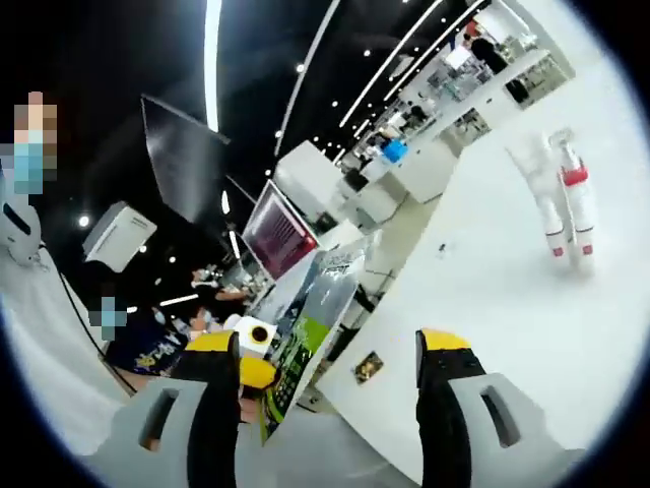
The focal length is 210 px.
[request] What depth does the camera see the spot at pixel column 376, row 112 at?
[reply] About 16 ft.
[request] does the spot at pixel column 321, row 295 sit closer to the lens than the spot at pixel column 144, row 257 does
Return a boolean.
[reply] True
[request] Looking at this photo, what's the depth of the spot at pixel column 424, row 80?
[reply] About 12 ft.
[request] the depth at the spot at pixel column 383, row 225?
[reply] About 12 ft.
